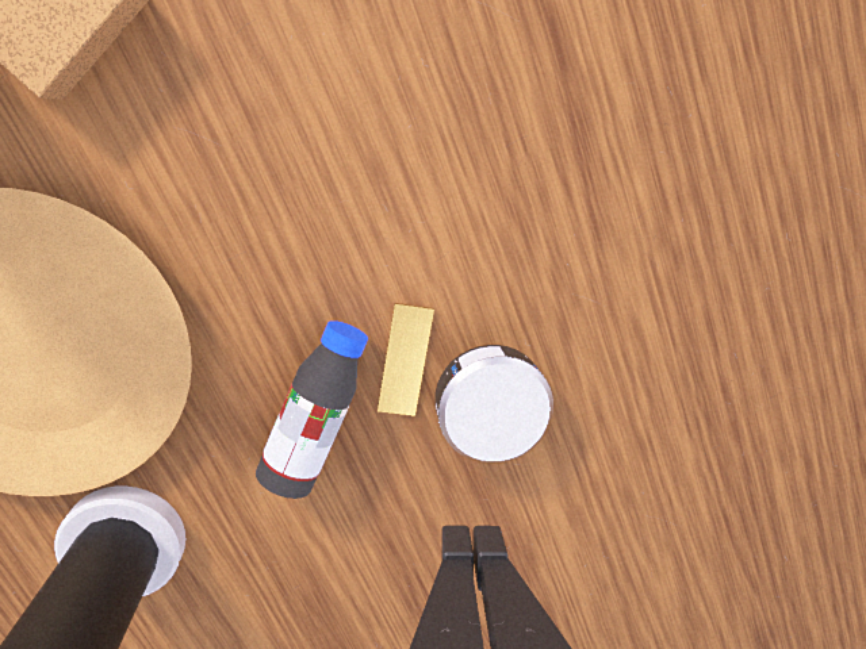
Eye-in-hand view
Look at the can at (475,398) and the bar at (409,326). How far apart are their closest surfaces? approx. 0.012 meters
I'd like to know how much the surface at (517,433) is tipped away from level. approx. 0 deg
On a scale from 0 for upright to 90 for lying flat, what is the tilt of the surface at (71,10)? approx. 90 deg
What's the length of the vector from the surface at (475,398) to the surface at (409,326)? approx. 0.071 meters
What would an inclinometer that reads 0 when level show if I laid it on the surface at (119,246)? approx. 23 deg
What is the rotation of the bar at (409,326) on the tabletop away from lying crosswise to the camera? approx. 80 deg
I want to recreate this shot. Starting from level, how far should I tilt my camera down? approx. 72 deg
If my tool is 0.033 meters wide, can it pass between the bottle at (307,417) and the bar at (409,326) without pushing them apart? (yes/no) no
